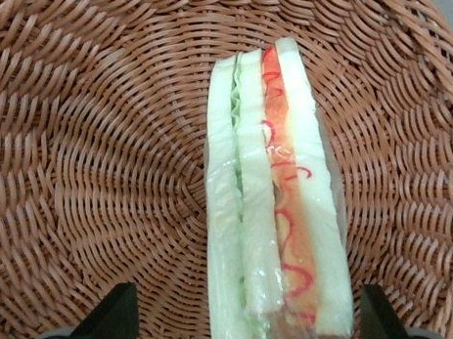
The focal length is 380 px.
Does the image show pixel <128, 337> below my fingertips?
yes

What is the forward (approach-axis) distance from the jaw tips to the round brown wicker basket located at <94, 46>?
7.6 cm

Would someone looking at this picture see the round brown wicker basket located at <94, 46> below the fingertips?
no

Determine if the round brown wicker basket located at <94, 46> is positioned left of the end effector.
yes

